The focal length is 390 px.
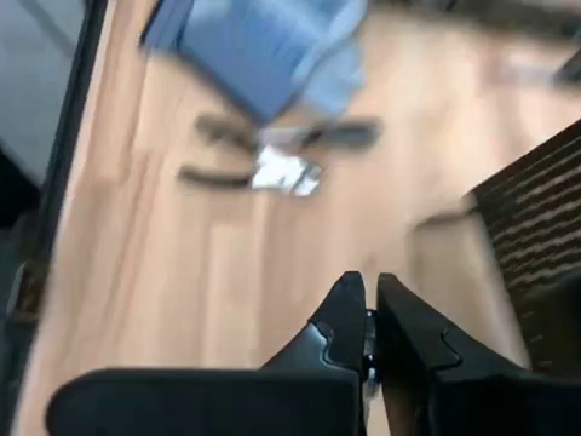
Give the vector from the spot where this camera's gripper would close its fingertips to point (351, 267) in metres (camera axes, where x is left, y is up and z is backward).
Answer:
(-0.047, -0.036, -0.321)

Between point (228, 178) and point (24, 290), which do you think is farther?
point (228, 178)

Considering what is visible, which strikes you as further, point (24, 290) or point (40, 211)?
point (40, 211)

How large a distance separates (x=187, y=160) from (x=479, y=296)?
0.369 meters

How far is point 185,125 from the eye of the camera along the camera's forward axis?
0.453m

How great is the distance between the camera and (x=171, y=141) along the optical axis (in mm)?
444

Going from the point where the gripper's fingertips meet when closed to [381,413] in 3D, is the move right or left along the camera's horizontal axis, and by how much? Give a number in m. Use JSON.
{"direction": "right", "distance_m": 0.071}

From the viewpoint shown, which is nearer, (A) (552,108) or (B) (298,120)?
(B) (298,120)

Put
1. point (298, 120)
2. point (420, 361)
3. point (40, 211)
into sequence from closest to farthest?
point (420, 361)
point (40, 211)
point (298, 120)

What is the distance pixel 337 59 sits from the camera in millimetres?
500

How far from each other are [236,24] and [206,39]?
1.61 inches

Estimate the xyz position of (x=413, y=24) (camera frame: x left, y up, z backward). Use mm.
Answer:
(-182, 285, -559)

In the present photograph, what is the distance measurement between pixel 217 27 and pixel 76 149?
8.20 inches

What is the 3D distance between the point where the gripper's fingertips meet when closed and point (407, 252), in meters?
0.356

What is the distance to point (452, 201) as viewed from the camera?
474 mm

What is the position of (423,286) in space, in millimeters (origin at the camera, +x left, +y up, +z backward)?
(-152, -78, -433)

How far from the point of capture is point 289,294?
0.408 m

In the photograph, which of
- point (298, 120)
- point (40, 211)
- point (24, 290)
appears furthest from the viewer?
point (298, 120)

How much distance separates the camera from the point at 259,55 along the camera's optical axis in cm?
46.6

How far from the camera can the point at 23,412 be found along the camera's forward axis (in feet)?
1.129

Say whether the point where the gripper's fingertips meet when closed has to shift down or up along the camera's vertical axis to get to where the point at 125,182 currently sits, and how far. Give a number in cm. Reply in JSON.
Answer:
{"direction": "up", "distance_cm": 5.6}

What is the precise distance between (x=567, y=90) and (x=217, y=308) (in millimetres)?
613

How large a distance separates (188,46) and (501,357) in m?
0.480

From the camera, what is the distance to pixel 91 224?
403mm

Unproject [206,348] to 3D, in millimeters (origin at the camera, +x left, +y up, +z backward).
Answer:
(79, -124, -380)

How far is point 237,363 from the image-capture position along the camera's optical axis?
379 millimetres

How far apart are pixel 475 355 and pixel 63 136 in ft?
1.516
